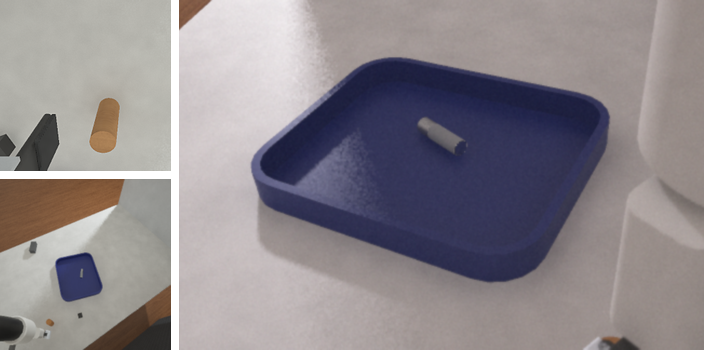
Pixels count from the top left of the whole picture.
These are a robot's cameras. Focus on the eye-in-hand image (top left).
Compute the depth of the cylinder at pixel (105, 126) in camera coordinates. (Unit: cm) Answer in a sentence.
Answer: The distance from the camera to the cylinder at pixel (105, 126) is 20.0 centimetres.
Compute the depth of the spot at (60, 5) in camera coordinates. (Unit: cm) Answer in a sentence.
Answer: The distance from the camera to the spot at (60, 5) is 21.9 centimetres.
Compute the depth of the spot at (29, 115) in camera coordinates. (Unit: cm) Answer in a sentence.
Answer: The distance from the camera to the spot at (29, 115) is 27.4 centimetres.
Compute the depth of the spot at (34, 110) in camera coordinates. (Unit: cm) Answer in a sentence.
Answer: The distance from the camera to the spot at (34, 110) is 27.1 centimetres.
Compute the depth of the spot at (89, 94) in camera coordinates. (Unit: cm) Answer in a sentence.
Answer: The distance from the camera to the spot at (89, 94) is 25.1 centimetres.
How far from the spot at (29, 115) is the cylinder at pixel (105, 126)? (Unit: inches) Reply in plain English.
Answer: Straight-line distance, the cylinder at pixel (105, 126) to the spot at (29, 115): 4.2 inches.
